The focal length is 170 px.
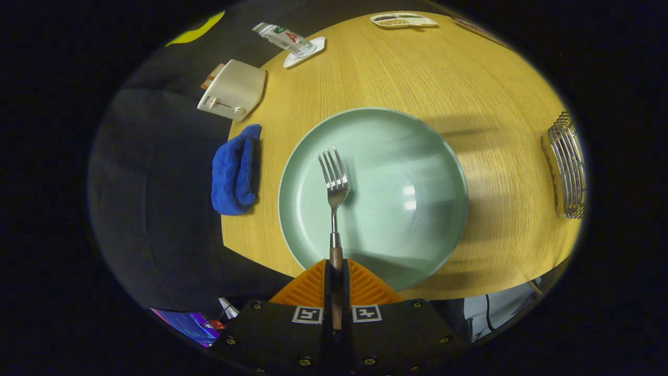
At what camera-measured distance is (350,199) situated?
167 millimetres

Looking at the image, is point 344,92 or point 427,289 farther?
point 344,92

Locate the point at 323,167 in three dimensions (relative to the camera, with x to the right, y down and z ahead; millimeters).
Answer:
(-14, -31, 168)

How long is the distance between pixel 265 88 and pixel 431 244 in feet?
1.523

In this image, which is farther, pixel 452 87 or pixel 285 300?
pixel 452 87

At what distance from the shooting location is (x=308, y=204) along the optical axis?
7.62 inches

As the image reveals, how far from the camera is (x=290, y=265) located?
0.221m

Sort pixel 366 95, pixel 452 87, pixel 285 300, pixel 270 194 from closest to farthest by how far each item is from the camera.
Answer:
pixel 285 300 < pixel 452 87 < pixel 366 95 < pixel 270 194

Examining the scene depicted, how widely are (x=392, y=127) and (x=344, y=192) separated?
80 mm

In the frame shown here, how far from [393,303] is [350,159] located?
14.6 cm

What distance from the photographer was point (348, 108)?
178 mm

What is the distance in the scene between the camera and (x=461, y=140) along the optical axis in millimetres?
113

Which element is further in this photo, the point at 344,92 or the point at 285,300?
the point at 344,92

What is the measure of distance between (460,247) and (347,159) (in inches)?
5.68

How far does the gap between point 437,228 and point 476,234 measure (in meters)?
0.040

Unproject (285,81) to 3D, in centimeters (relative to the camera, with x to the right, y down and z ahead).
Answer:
(-10.8, -26.8, 26.5)

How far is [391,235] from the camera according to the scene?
0.466 ft

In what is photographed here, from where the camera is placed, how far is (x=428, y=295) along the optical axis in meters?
0.121

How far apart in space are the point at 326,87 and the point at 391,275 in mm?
275

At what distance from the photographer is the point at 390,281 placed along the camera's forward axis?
127mm

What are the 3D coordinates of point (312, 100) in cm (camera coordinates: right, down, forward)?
(-3.6, -15.9, 21.2)

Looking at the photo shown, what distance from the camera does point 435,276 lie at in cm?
12.1

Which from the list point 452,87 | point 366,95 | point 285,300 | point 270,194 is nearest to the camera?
point 285,300
